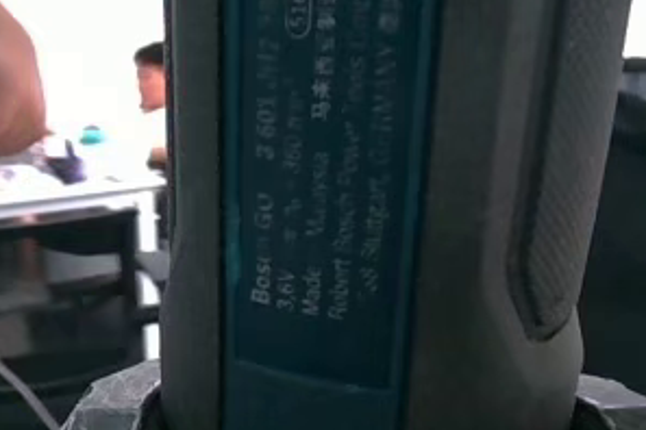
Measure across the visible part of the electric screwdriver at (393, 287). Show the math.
Physical size ~ 3.2 cm
Endpoints: (168, 286), (577, 288)
Size in the image = sqrt((577 - 168)**2 + (288 - 286)**2) = 409 px
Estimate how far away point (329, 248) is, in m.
0.063
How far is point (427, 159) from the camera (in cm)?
6.0
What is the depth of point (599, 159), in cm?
6.4
